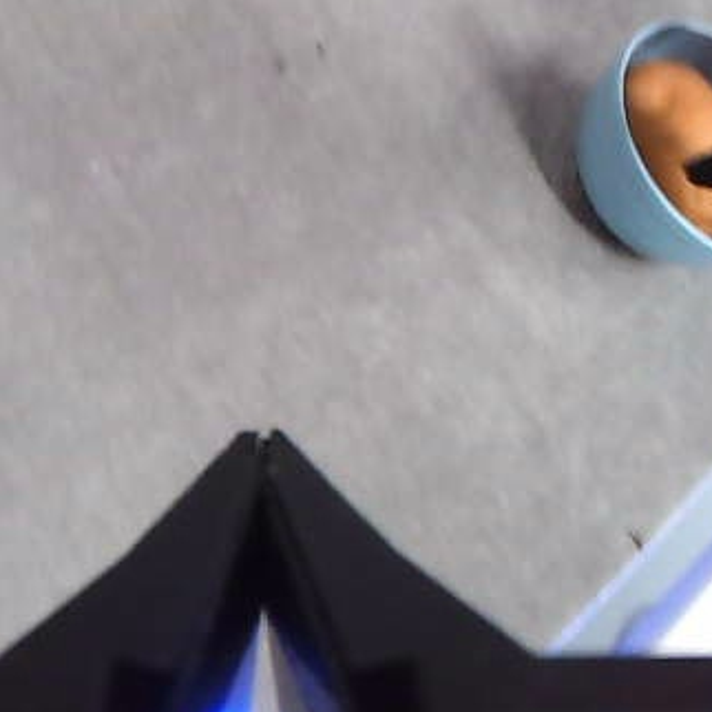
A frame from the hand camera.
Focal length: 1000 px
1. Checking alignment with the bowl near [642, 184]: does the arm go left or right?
Right
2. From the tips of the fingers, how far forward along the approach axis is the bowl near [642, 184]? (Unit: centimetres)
30.6 centimeters
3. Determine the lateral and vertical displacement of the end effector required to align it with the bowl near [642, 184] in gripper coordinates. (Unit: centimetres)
16.1 centimeters right; 4.8 centimeters down
